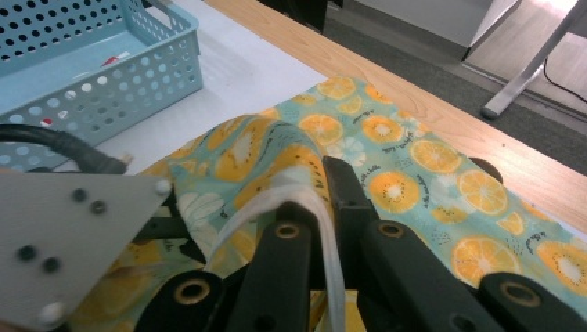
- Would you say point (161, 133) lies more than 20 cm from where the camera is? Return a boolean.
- true
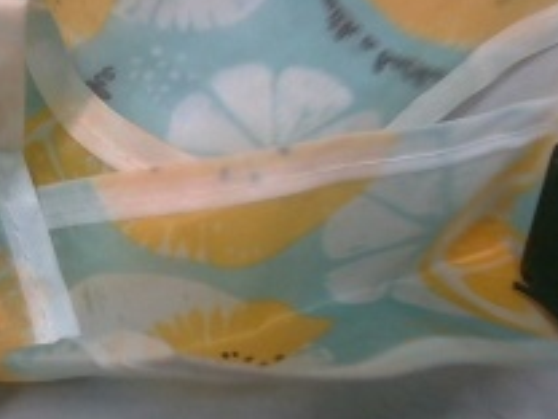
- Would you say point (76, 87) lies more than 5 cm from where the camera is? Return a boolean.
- true
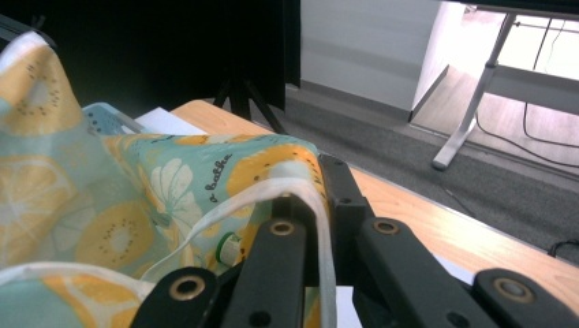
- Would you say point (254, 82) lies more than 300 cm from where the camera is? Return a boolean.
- false
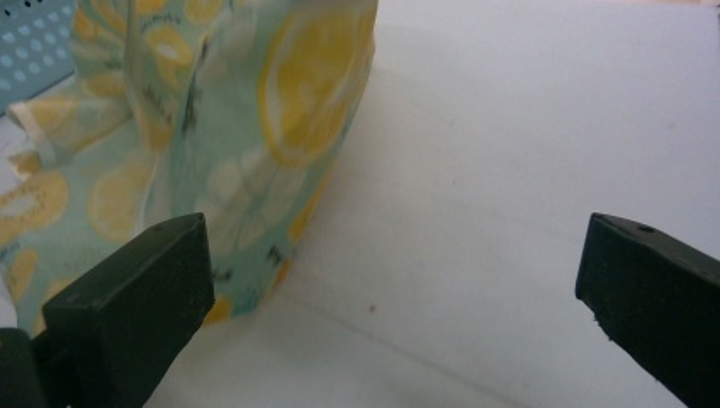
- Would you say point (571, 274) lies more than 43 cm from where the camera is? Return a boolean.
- false
